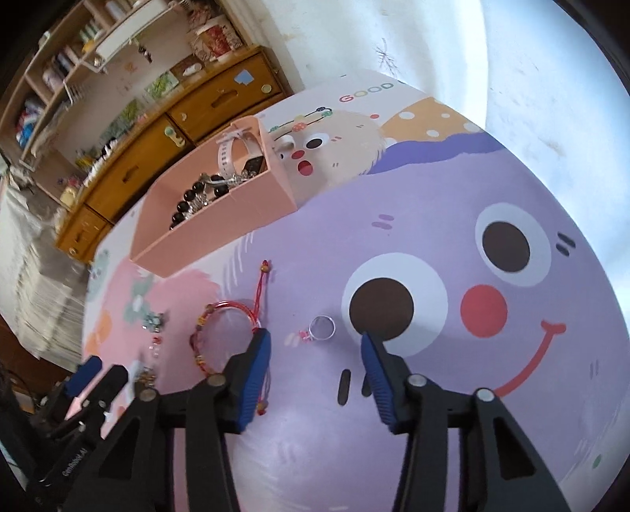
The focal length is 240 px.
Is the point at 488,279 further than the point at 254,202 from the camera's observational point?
No

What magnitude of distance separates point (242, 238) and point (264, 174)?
70mm

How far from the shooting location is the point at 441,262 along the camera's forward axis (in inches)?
5.53

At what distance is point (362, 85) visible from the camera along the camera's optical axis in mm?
267

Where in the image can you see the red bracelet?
(224,335)

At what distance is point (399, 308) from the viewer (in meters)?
0.139

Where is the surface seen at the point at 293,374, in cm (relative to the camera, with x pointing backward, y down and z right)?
(-14.4, 6.6, -1.4)

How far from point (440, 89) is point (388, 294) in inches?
10.04

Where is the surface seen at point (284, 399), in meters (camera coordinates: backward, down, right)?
(-0.138, 0.082, -0.020)

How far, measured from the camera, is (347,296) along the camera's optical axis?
0.503 ft

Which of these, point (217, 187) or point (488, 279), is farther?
point (217, 187)

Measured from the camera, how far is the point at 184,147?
2.071 feet

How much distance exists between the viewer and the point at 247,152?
0.260 metres

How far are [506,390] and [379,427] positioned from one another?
0.080 meters

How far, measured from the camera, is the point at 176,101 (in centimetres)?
48.8

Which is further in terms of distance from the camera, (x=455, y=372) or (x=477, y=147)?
(x=477, y=147)

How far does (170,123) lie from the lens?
21.29 inches

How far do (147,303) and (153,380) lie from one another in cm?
9.1
